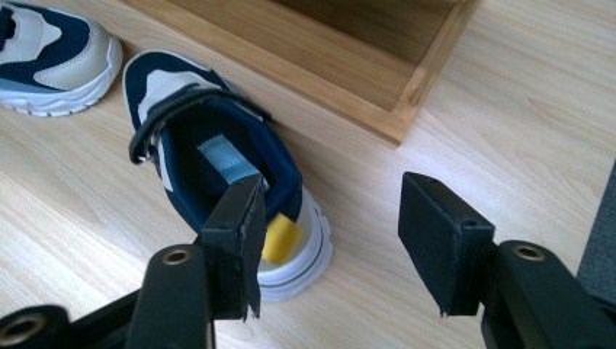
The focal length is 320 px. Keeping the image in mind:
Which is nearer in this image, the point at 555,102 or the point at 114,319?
the point at 114,319

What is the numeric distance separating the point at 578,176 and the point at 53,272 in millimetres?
426

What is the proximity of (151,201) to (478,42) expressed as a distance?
330 millimetres

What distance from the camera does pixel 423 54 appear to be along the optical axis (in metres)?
0.291

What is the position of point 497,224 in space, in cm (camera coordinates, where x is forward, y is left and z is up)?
(24.5, -14.9, -3.8)

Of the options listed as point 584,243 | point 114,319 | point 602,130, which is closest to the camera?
point 114,319

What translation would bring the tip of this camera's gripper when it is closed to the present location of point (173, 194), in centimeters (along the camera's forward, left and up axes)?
(5.9, 8.2, -0.2)

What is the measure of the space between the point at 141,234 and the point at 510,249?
25.5 centimetres

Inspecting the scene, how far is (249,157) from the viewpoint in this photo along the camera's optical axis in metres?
0.207

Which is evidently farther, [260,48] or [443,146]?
[260,48]

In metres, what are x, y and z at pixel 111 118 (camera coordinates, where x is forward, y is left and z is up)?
(0.283, 0.177, 0.052)

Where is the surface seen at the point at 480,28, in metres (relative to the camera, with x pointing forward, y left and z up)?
(0.305, -0.169, 0.143)

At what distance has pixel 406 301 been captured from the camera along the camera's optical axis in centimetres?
22.9

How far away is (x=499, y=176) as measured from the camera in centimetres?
25.7

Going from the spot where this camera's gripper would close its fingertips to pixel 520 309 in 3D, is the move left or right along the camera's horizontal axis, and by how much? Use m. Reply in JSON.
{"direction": "right", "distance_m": 0.030}

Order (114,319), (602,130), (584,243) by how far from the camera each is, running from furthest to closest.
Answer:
(602,130), (584,243), (114,319)

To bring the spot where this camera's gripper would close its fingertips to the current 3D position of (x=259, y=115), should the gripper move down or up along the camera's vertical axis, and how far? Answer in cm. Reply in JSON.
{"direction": "up", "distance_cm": 4.5}

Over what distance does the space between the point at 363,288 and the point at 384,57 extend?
203mm

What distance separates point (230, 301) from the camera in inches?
2.88

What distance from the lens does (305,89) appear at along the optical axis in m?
0.278

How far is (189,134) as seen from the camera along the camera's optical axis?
0.209 meters

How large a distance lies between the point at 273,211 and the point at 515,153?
0.741ft

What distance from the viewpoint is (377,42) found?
11.68 inches

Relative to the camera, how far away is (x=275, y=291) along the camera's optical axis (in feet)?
0.691

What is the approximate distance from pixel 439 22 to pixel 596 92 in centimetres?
15.2

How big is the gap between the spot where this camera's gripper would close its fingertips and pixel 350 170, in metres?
0.153

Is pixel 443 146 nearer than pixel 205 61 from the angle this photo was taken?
Yes
